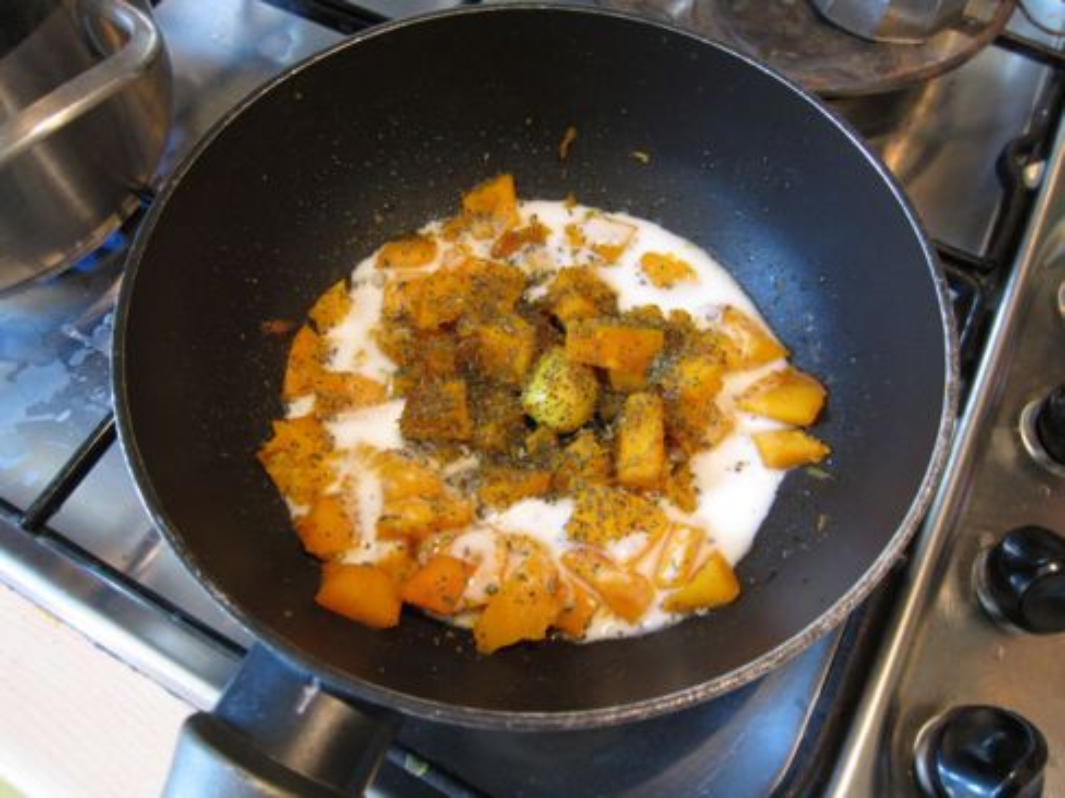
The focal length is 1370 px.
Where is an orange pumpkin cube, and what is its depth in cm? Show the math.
Position in the image: (612, 345)
Endpoints: (566, 339), (660, 349)
Apparent span = sqrt((660 - 566)^2 + (349 - 339)^2) = 95 px
True span: about 3.2 cm
Depth = focal length * true span / apparent span = 1370 * 3.2 / 95 = 46.1 cm
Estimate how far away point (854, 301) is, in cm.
46.4
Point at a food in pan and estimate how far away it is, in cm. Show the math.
Position in the image: (535, 424)
Endpoints: (265, 445), (823, 402)
Apparent span = sqrt((823 - 265)^2 + (445 - 402)^2) = 560 px
True span: about 18.8 cm
Depth = focal length * true span / apparent span = 1370 * 18.8 / 560 = 46.0 cm
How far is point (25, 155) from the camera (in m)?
0.42
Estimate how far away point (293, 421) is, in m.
0.47
